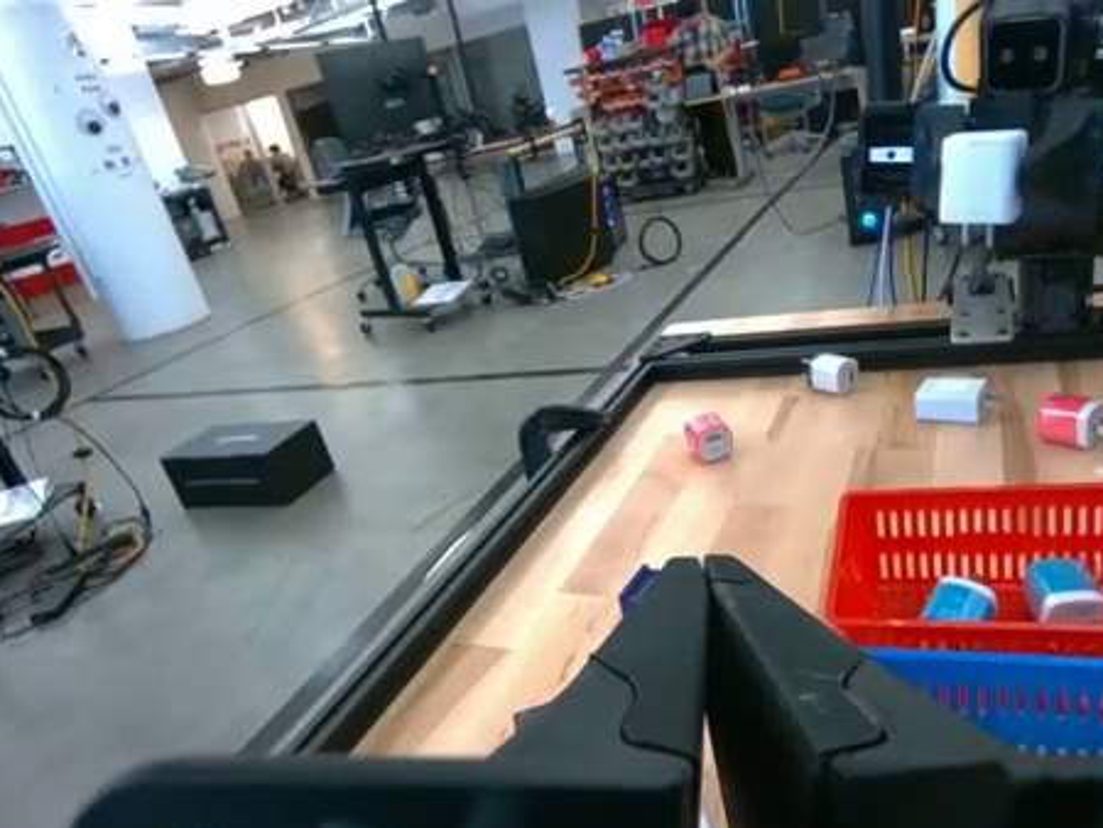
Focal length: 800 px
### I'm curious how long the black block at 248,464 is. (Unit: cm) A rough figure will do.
62 centimeters

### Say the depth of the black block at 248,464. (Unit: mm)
2729 millimeters

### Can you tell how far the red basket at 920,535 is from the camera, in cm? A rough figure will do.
43 centimeters

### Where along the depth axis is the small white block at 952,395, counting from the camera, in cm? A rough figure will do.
60 centimeters

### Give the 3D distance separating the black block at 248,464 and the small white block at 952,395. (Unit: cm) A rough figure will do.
264 centimeters

